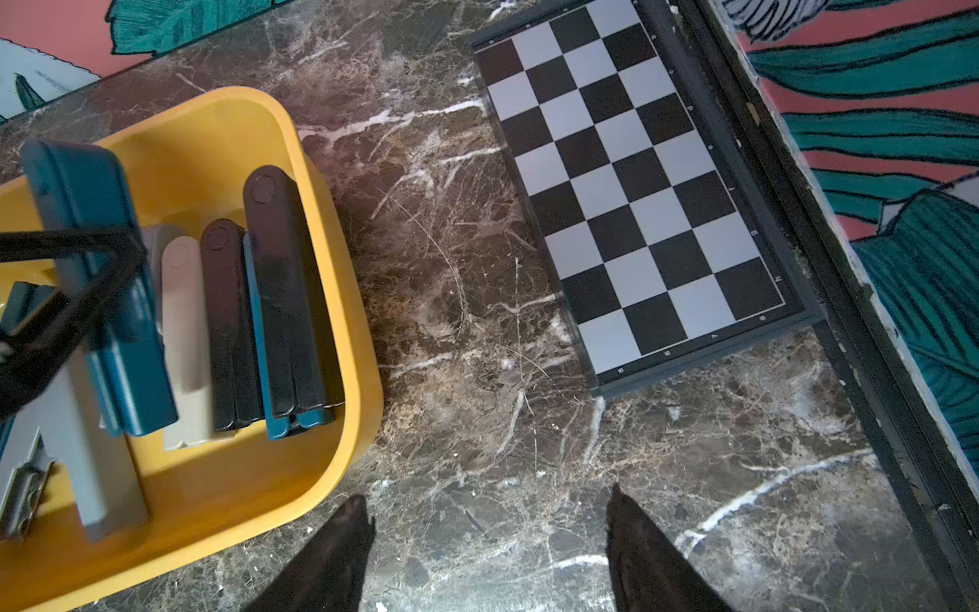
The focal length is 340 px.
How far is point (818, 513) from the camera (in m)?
0.204
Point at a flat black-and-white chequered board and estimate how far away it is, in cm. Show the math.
Position in the image: (630, 185)
Endpoints: (535, 222), (713, 148)
Size in pixels = sqrt((713 - 535)^2 + (222 - 148)^2) = 193 px
Real size ≈ 11.7 cm
Depth = focal length * real size / size in pixels = 340 * 11.7 / 193 = 20.6 cm
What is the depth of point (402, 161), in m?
0.279
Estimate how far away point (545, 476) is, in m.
0.226
